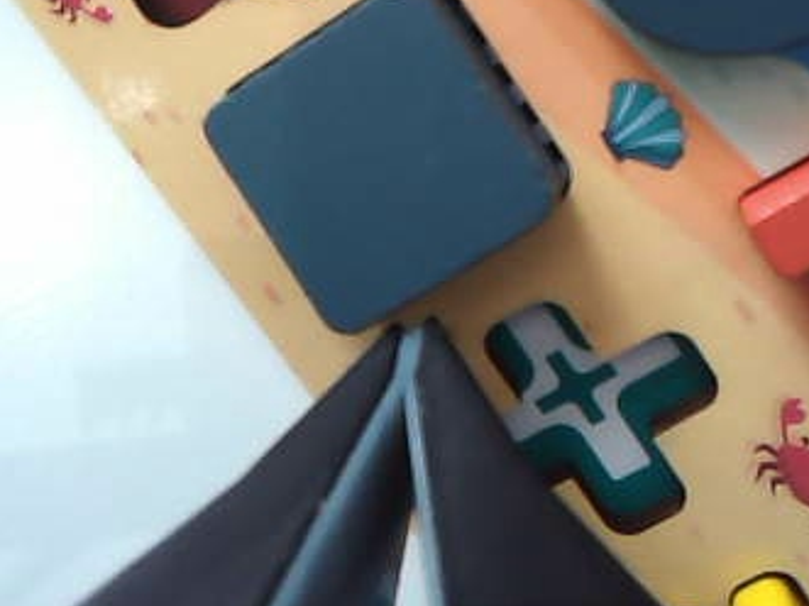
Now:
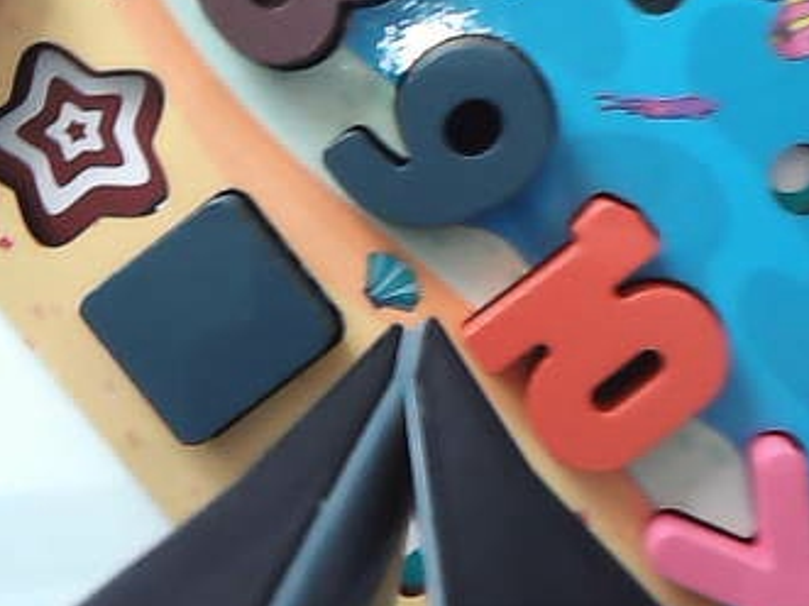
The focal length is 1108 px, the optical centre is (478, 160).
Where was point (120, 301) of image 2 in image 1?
[260, 115]
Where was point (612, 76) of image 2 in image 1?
out of view
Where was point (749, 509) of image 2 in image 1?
out of view
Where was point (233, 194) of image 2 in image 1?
out of view
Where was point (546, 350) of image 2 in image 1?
out of view
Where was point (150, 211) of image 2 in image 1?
out of view
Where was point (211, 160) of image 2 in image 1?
out of view
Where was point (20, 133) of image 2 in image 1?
out of view
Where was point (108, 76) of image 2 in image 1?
out of view
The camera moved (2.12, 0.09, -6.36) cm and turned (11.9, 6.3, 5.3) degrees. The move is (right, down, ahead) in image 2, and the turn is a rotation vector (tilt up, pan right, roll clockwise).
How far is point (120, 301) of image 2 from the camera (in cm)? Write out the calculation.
In image 1: (260, 115)
Lens distortion: small
Without the rotation = (260, 115) rotated by (-11.9, -6.3, -5.3) degrees = (133, 376)
Disparity in y = 376 − 301 = 75 px
Pixels from centre = 376 − 160 = 216 px
Depth = (focal length × move down − pixels from centre × move ahead) / disparity = (1108 × 0.09 − 216 × (-6.36)) / 75 = (99.72 − (-1373.76)) / 75 = 1473.48 / 75 = 19.6 cm
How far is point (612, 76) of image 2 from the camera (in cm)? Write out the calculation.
In image 1: out of view, so can't triangulate
Depth ≈ 19.7 cm
